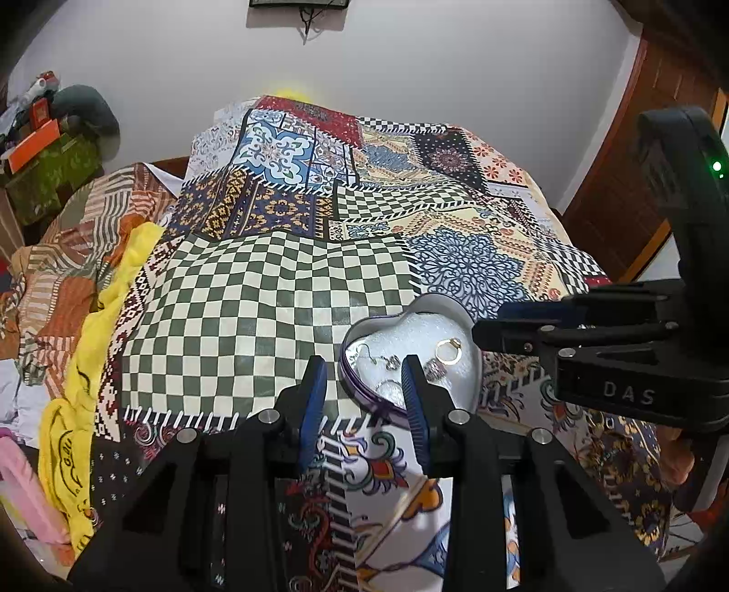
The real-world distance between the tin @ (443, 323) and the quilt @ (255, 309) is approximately 14.4 centimetres.
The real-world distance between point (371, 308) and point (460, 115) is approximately 145.8 centimetres.
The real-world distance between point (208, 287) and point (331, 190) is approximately 26.1 centimetres.
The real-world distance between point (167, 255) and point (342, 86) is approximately 117.3 centimetres.
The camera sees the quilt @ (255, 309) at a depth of 20.3 centimetres.
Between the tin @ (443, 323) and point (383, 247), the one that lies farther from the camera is point (383, 247).
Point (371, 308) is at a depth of 22.9 centimetres.
